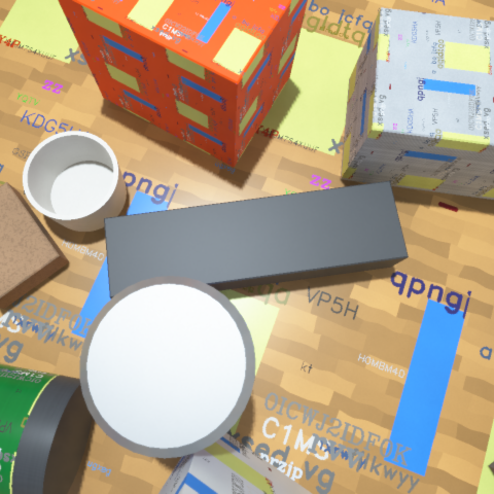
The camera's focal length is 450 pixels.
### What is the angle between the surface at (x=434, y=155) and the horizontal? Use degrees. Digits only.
90

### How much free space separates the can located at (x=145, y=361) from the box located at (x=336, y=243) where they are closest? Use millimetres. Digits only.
9

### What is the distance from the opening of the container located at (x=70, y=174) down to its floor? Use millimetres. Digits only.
33

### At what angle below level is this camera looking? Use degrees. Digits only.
76

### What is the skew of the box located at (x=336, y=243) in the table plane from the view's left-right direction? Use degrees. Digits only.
9

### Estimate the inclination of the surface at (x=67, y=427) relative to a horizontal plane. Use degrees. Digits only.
90

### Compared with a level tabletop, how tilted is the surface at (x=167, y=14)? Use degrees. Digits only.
0

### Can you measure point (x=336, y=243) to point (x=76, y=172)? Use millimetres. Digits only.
182

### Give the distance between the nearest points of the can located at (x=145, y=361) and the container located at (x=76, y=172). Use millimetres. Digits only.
71

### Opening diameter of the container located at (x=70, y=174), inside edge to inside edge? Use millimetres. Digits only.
53

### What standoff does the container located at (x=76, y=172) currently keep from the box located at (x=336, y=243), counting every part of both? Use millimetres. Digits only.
5

